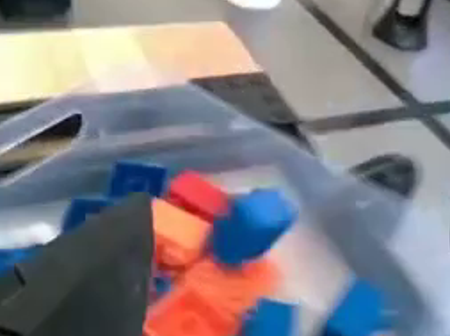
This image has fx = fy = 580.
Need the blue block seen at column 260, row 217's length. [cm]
4.1cm
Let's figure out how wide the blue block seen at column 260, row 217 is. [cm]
2.5cm
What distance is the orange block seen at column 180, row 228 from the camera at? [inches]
10.5in
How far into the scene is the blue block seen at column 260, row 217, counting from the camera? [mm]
259mm
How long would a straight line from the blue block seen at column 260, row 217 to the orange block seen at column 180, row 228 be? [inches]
1.5in
